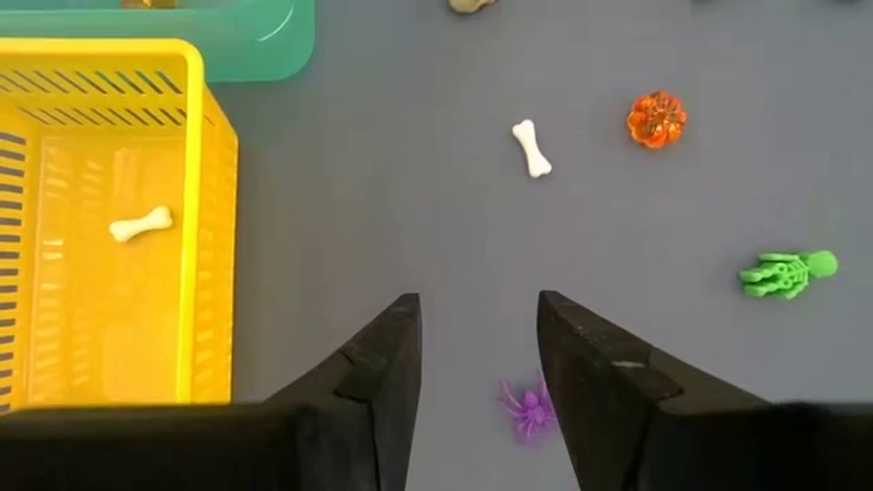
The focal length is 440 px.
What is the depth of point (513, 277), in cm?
19.4
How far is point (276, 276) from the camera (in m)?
0.195
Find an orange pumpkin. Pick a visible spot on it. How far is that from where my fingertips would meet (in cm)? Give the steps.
Where the fingertips would meet: at (476, 319), depth ≈ 10.9 cm
Orange pumpkin: at (656, 119), depth ≈ 19.0 cm
Forward = object depth - fingertip depth = 19.0 - 10.9 = 8.1 cm
Right of the fingertips ≈ 8.6 cm
Down from the fingertips ≈ -7.3 cm
Distance = √(forward² + right² + down²) = √(8.1² + 8.6² + (-7.3)²) = 13.9 cm
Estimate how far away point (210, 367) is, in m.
0.163
